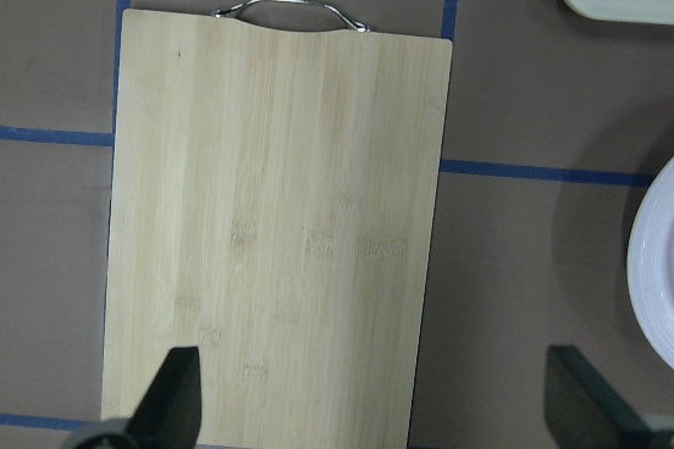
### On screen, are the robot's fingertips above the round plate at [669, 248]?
no

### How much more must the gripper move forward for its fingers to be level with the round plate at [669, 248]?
25.6 centimetres

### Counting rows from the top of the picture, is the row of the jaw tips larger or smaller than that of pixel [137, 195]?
larger

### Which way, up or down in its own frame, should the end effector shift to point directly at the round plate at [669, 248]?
down

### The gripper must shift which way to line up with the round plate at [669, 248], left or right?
right

